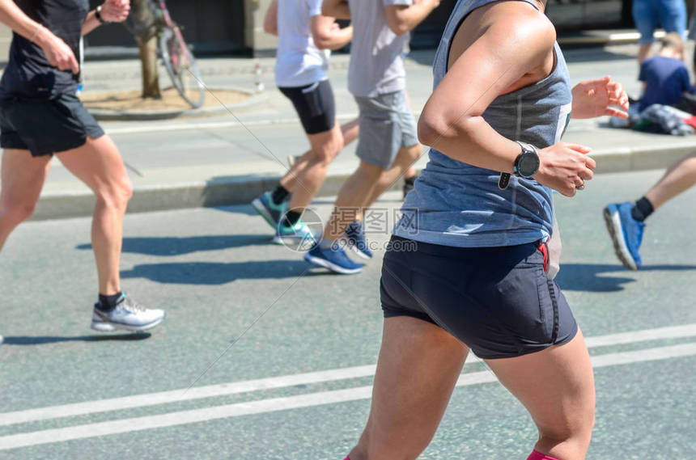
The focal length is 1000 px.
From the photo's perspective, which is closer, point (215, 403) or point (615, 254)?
point (215, 403)

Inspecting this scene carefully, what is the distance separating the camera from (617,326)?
4.73 meters

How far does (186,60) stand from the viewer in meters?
11.2

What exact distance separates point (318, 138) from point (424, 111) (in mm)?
3768

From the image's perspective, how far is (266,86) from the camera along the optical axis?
574 inches

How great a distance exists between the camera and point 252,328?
475 cm

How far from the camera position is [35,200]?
15.2 ft

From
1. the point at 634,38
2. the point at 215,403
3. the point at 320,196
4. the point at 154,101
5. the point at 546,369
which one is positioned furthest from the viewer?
the point at 634,38

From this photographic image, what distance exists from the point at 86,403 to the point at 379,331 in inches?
56.7

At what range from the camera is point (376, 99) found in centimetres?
551

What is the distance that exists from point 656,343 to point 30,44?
3069mm

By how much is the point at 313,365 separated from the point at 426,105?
231 cm

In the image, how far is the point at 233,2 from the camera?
1917 cm

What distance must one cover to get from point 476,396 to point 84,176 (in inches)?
78.0

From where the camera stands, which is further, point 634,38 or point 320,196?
point 634,38

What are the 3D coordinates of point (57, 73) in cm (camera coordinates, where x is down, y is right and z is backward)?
(-69, -127, -439)

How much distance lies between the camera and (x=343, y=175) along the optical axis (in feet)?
26.1

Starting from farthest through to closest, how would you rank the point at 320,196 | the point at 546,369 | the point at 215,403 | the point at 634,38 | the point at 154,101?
the point at 634,38, the point at 154,101, the point at 320,196, the point at 215,403, the point at 546,369

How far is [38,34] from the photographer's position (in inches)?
167

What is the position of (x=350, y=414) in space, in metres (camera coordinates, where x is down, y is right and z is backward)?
(0.69, 0.01, -3.76)

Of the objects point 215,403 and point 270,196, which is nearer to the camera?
point 215,403

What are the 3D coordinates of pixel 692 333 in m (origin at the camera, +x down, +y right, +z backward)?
(0.48, 1.58, -4.60)

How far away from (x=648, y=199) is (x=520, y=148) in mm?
3592
